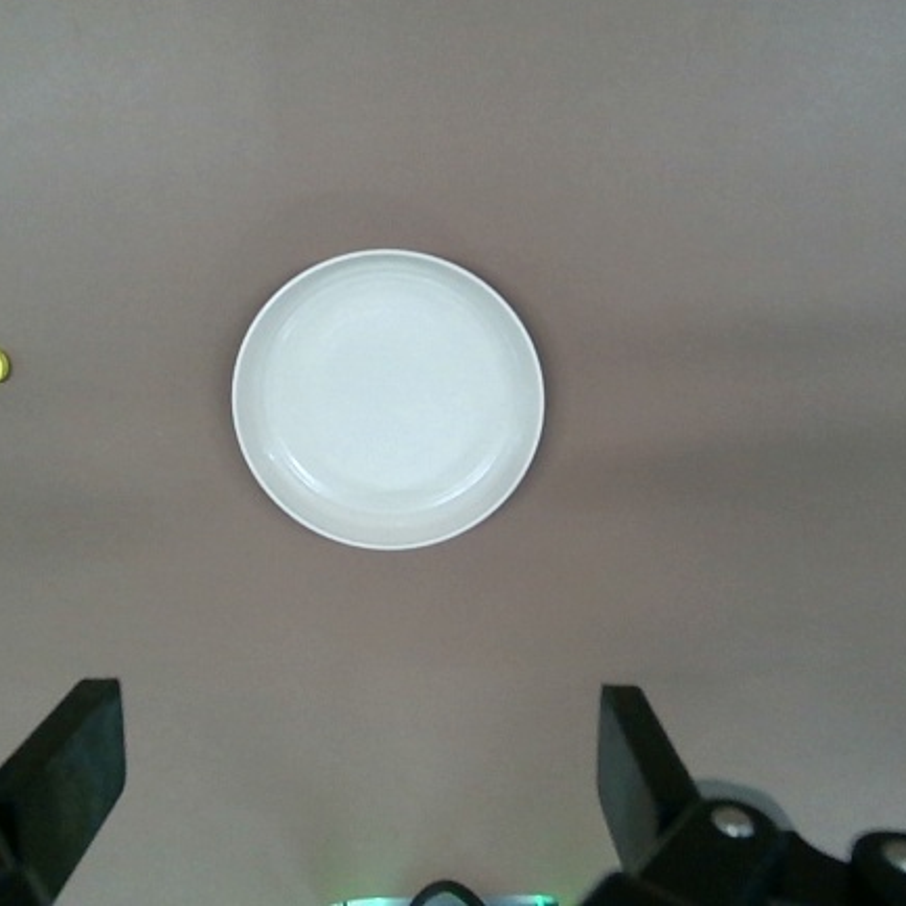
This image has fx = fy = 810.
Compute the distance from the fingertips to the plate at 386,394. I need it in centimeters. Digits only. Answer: 38
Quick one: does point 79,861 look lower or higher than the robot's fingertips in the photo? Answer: lower
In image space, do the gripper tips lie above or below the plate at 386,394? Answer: below
